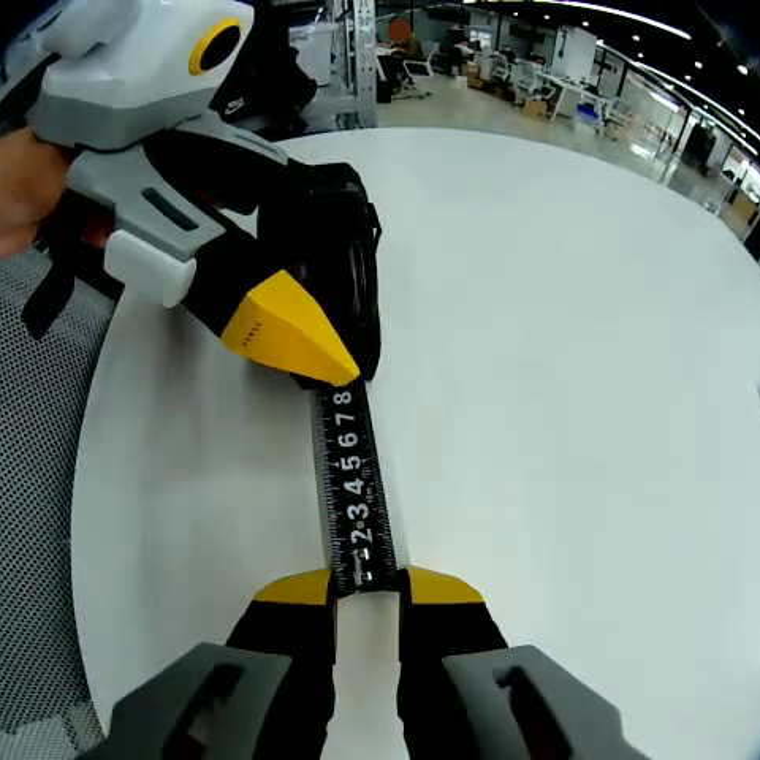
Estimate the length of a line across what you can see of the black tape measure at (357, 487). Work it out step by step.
Real size ≈ 2.2 cm
Opposite edges: (321, 492), (382, 484)
Size in the image = sqrt((382 - 321)^2 + (492 - 484)^2) = 62 px
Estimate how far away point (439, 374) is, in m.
0.16
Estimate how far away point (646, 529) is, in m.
0.12
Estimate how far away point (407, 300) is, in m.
0.18
